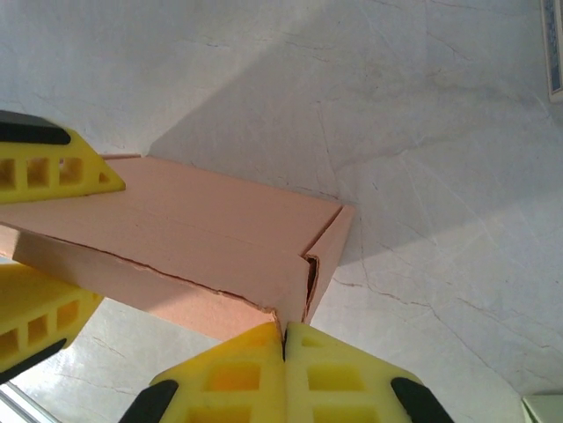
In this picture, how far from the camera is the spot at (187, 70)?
22.9 cm.
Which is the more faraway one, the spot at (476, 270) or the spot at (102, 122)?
The spot at (102, 122).
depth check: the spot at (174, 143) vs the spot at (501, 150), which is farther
The spot at (174, 143).
